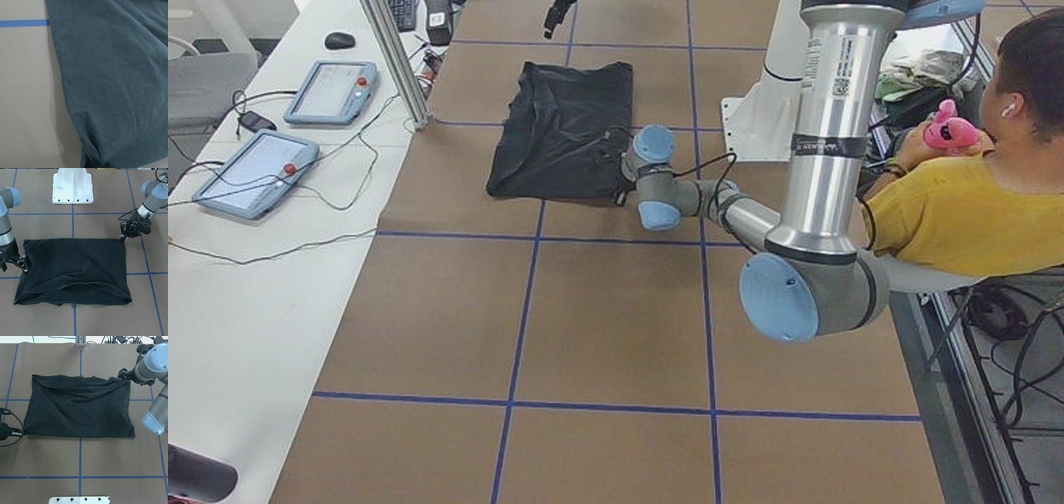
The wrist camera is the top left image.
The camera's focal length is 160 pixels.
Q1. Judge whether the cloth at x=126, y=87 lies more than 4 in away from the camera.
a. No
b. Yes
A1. b

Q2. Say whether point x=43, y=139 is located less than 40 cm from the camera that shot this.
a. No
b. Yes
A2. b

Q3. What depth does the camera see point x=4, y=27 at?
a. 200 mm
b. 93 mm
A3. a

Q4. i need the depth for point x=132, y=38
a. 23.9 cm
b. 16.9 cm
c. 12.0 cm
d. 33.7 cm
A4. a

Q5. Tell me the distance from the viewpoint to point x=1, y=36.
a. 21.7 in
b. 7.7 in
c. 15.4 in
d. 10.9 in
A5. b

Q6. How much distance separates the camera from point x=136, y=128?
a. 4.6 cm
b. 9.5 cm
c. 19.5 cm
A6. c

